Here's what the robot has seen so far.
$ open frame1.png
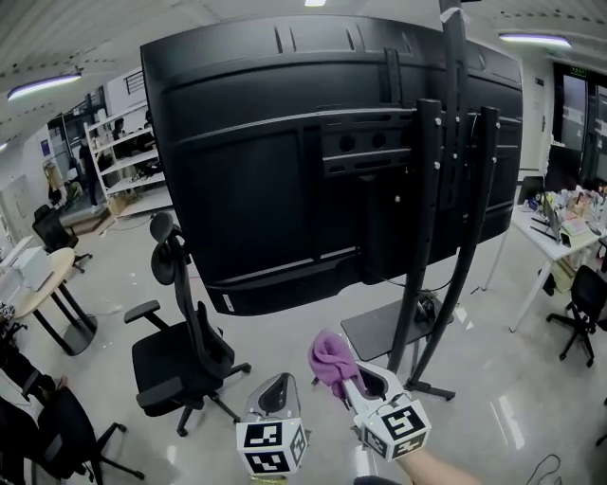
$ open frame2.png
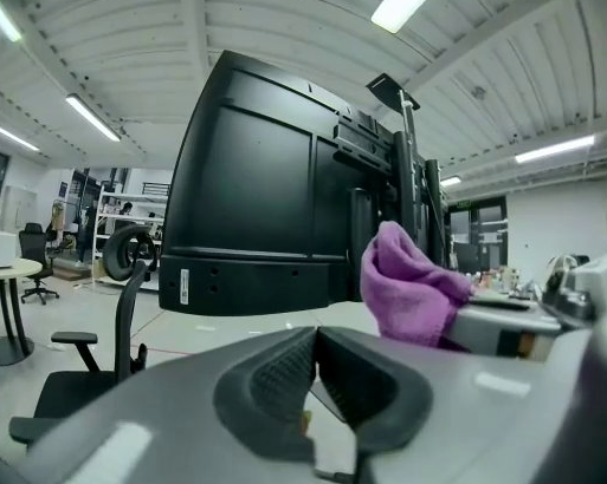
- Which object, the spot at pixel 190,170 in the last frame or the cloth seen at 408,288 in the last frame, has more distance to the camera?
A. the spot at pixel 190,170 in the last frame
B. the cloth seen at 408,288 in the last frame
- A
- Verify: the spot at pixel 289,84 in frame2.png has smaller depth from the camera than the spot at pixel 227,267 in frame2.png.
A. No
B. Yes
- A
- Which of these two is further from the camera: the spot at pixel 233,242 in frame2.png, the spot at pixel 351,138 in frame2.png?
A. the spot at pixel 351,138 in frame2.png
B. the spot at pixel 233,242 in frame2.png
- A
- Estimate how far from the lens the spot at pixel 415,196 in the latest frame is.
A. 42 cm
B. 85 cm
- A
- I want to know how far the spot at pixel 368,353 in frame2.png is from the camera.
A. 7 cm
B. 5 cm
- A
